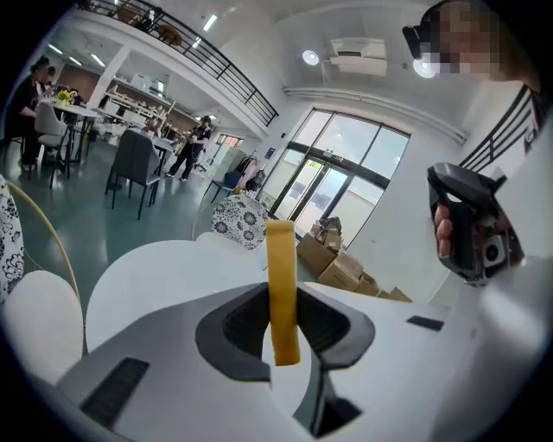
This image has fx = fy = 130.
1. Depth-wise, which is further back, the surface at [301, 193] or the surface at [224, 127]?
The surface at [224, 127]
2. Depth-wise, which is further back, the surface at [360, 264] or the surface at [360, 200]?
The surface at [360, 200]
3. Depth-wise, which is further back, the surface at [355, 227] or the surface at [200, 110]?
The surface at [200, 110]
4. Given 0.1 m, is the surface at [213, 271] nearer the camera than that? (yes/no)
No
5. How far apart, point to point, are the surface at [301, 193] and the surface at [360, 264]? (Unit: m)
2.51 m
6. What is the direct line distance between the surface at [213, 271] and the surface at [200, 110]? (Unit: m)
7.13 m
